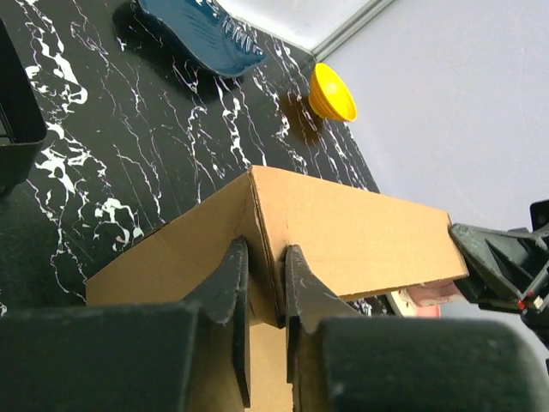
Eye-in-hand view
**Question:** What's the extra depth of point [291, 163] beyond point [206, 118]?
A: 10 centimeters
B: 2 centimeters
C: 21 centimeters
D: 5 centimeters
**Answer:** A

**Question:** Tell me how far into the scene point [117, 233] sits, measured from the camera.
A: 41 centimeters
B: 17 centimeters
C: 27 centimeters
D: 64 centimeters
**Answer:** C

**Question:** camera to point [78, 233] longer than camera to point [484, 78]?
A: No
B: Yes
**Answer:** A

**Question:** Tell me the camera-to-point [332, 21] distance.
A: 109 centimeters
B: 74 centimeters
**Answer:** B

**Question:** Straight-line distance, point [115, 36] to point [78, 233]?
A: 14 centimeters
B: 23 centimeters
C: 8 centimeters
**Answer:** B

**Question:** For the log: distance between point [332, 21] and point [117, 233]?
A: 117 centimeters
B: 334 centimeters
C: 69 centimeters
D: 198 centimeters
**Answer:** C

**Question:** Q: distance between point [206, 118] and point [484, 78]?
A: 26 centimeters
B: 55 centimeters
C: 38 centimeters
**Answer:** B

